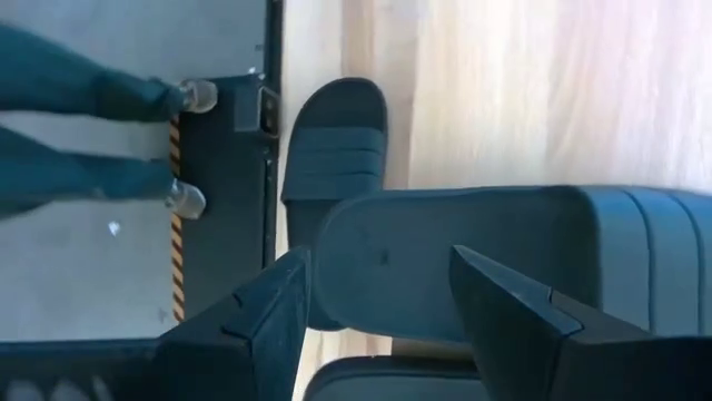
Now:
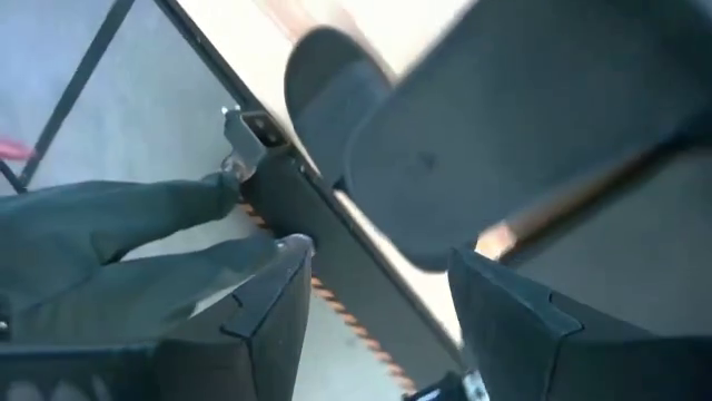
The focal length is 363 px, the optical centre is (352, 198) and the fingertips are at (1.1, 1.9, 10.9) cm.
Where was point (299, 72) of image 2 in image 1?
[330, 99]
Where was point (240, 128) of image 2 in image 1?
[254, 98]
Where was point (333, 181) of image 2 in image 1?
[288, 197]
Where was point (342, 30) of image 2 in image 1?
[384, 100]
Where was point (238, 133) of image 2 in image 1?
[249, 99]
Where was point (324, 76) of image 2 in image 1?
[346, 119]
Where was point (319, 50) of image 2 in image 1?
[358, 98]
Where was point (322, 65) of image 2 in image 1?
[351, 110]
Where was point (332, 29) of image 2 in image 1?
[378, 92]
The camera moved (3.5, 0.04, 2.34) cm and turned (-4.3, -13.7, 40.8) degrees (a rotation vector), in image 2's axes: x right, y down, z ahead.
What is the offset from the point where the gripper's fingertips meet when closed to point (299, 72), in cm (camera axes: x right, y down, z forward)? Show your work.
In image 1: (330, 99)
Lens distortion: small
Corrected for the turn = (330, 99) rotated by (4.3, 13.7, -40.8) degrees = (340, 82)
Disparity in x = 340 - 299 = 41 px
Pixels from centre = 340 - 352 = -12 px
Depth = (focal length · move right - pixels from centre · move ahead) / disparity = (363 · 3.5 - (-12) · 2.34) / 41 = (1270.5 - (-28.08)) / 41 = 1298.58 / 41 = 31.7 cm
Right of the camera = (x - centre x) · depth / focal length = (299 - 352) · 31.7 / 363 = -4.6 cm
Down from the camera = (y - centre y) · depth / focal length = (72 - 198) · 31.7 / 363 = -11.0 cm
From the fingertips = (right, down, depth) - fingertips = (-4.6, -11.0, 31.7) - (1.1, 1.9, 10.9) = (-5.7, -12.9, 20.8) cm
Between the fingers? no
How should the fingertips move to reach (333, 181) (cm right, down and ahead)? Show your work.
In image 1: (288, 197)
Lens distortion: small
Corrected for the turn = (288, 197) rotated by (4.3, 13.7, -40.8) degrees = (374, 184)
Disparity in x = 374 - 333 = 41 px
Pixels from centre = 374 - 352 = 22 px
Depth = (focal length · move right - pixels from centre · move ahead) / disparity = (363 · 3.5 - 22 · 2.34) / 41 = (1270.5 - 51.48) / 41 = 1219.02 / 41 = 29.7 cm
Right of the camera = (x - centre x) · depth / focal length = (333 - 352) · 29.7 / 363 = -1.6 cm
Down from the camera = (y - centre y) · depth / focal length = (181 - 198) · 29.7 / 363 = -1.4 cm
From the fingertips = (right, down, depth) - fingertips = (-1.6, -1.4, 29.7) - (1.1, 1.9, 10.9) = (-2.7, -3.3, 18.8) cm
Between the fingers? no
